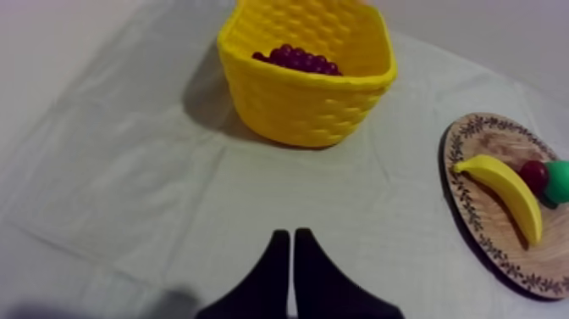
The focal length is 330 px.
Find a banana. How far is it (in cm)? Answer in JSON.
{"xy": [505, 194], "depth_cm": 35.1}
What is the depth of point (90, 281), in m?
0.25
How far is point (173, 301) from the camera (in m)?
0.25
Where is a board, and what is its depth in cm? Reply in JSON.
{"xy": [488, 206], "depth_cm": 35.4}
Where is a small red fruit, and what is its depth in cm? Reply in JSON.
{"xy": [533, 176], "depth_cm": 35.5}
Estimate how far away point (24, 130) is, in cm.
33.7
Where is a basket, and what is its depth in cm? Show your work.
Pixel: (305, 106)
Opposite edges: (224, 74), (396, 74)
Size in pixels = 396 - 224 = 172 px
Actual size ≈ 17.4 cm
Distance from the camera = focal length × actual size / size in pixels = 330 × 17.4 / 172 = 33.4 cm
